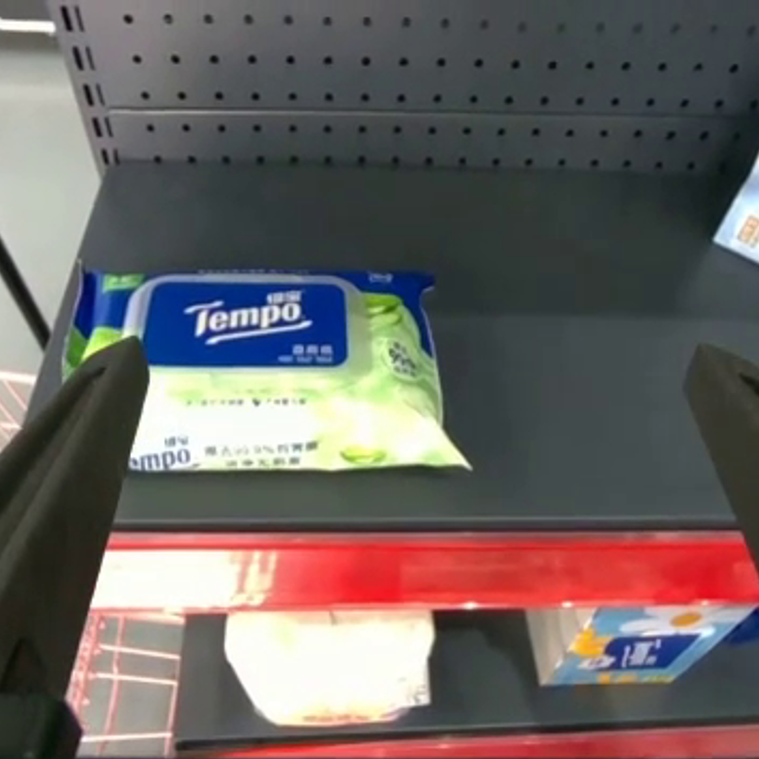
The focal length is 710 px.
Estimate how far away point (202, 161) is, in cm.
50.2
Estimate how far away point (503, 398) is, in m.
0.380
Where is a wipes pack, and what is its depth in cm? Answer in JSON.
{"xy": [296, 385], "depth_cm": 31.5}
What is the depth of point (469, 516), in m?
0.333
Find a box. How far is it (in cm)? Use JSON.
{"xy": [629, 644], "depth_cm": 58.4}
